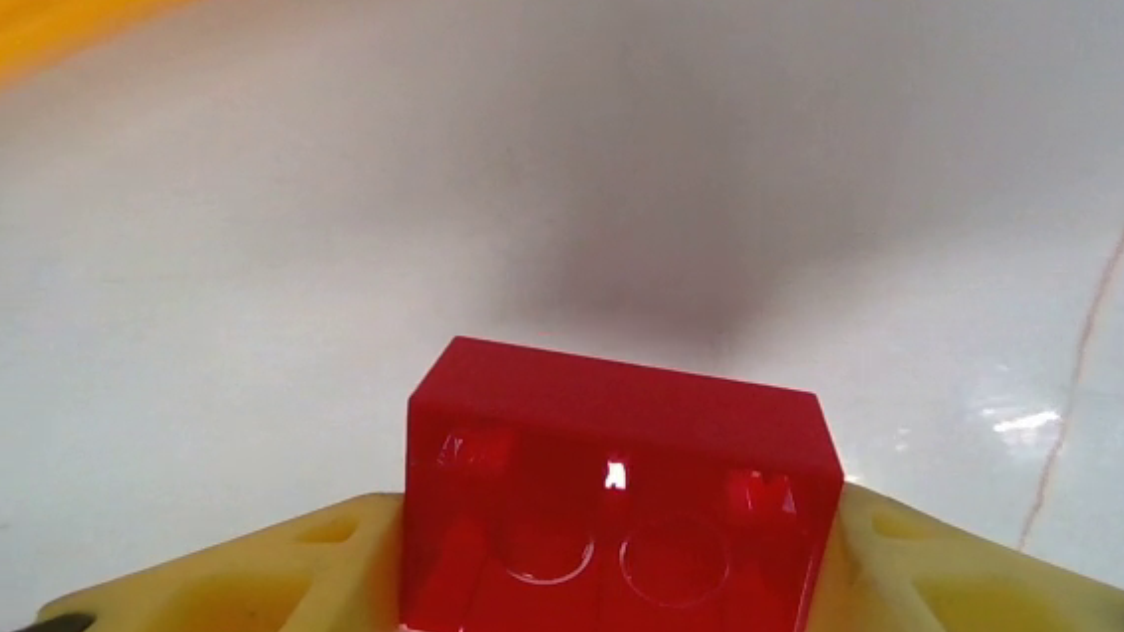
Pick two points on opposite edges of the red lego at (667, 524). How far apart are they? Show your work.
Real size ≈ 4.6 cm
Edges: (409, 482), (822, 550)
Size in pixels = sqrt((822 - 409)^2 + (550 - 482)^2) = 419 px
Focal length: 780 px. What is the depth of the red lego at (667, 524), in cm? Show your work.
Depth = focal length * real size / size in pixels = 780 * 4.6 / 419 = 8.6 cm
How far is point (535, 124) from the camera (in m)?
0.126
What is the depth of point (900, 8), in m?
0.116
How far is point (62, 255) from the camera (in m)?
0.141
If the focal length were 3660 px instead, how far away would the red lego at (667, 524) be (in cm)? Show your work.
Depth = focal length * real size / size in pixels = 3660 * 4.6 / 419 = 40.2 cm
